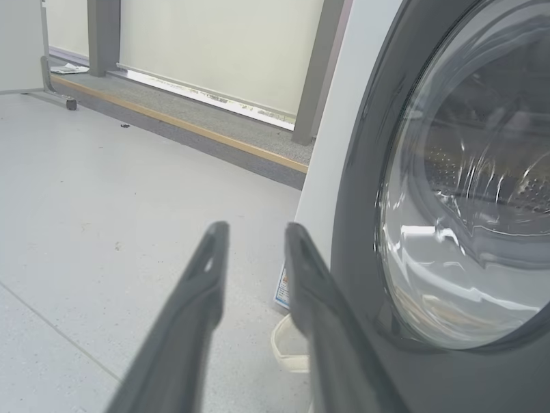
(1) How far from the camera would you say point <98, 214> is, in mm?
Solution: It's roughly 968 mm from the lens.
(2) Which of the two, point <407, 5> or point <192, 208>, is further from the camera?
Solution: Point <192, 208> is further away.
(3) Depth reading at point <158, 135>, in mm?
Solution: Maybe 1610 mm.
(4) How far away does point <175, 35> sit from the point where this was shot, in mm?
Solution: I'd estimate 1733 mm.
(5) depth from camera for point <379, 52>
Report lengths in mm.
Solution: That's 462 mm.
